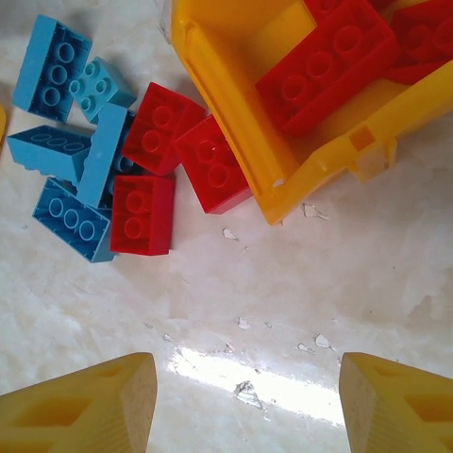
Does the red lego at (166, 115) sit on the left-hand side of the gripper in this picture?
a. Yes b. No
a. Yes
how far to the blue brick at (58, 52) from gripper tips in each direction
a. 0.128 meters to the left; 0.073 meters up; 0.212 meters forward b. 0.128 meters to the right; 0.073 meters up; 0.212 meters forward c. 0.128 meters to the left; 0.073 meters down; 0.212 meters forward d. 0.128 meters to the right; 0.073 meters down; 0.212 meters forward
a. 0.128 meters to the left; 0.073 meters up; 0.212 meters forward
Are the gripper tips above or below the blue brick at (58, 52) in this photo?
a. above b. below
b. below
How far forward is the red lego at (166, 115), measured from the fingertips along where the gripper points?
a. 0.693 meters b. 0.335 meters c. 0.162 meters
c. 0.162 meters
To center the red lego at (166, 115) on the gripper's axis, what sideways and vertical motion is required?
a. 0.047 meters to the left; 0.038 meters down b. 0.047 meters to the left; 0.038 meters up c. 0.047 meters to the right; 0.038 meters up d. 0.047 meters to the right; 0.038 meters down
b. 0.047 meters to the left; 0.038 meters up
